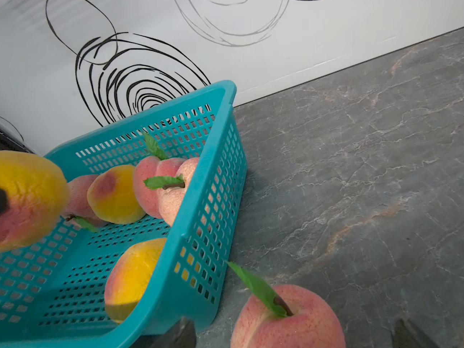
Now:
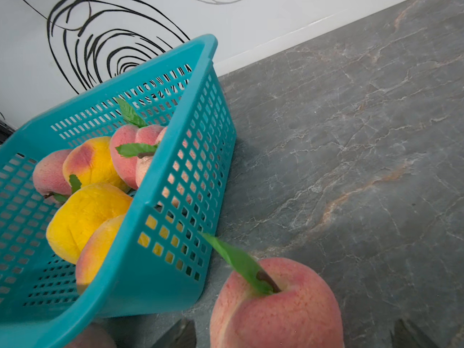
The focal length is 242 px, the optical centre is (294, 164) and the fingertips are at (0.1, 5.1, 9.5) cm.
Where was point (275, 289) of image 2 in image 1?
[288, 313]
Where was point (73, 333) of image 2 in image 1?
[124, 344]
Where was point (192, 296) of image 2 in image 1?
[208, 318]
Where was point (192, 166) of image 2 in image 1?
[212, 199]
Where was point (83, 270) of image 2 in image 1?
[113, 292]
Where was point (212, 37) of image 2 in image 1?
[231, 83]
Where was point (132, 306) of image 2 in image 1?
[162, 326]
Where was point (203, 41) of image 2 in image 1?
[223, 87]
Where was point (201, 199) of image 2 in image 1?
[218, 228]
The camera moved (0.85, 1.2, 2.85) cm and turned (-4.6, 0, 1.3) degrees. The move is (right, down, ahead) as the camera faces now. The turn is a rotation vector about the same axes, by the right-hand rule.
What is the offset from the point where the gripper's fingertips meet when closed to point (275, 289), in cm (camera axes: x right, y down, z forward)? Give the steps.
Match in image 1: (288, 313)
Lens distortion: small
Without the rotation = (288, 313) rotated by (4.6, 0, -1.3) degrees = (291, 288)
Shift in x = 291 - 275 = 16 px
Pixels from centre = 291 - 294 = -3 px
Depth = (focal length * move right - pixels from centre * move ahead) / shift = (242 * 0.85 - (-3) * 2.85) / 16 = (205.7 - (-8.55)) / 16 = 214.25 / 16 = 13.4 cm
Right of the camera ~ -1.1 cm
Down from the camera ~ 6.5 cm
From the fingertips = (right, down, depth) - fingertips = (-1.1, 6.5, 13.4) - (0.1, 5.1, 9.5) = (-1.2, 1.4, 3.9) cm
If I closed now, would that point be between the fingertips? no
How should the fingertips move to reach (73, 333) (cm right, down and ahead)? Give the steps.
Match in image 1: (124, 344)
Lens distortion: small
Without the rotation = (124, 344) rotated by (4.6, 0, -1.3) degrees = (137, 319)
Shift in x = 137 - 73 = 64 px
Pixels from centre = 137 - 294 = -157 px
Depth = (focal length * move right - pixels from centre * move ahead) / shift = (242 * 0.85 - (-157) * 2.85) / 64 = (205.7 - (-447.45)) / 64 = 653.15 / 64 = 10.2 cm
Right of the camera ~ -9.3 cm
Down from the camera ~ 6.7 cm
From the fingertips = (right, down, depth) - fingertips = (-9.3, 6.7, 10.2) - (0.1, 5.1, 9.5) = (-9.4, 1.6, 0.7) cm
If I closed now, would that point be between the fingertips? no
